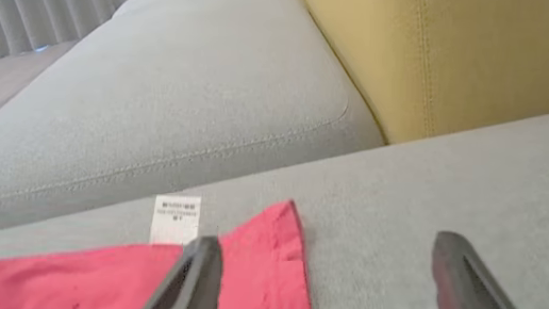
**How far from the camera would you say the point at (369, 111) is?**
approx. 67.2 cm

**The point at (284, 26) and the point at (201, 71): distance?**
approx. 27.9 cm

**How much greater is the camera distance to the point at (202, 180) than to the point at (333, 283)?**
approx. 32.7 cm

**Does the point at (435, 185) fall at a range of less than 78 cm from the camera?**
yes

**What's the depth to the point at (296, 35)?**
approx. 89.1 cm

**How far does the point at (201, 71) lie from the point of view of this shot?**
approx. 72.3 cm

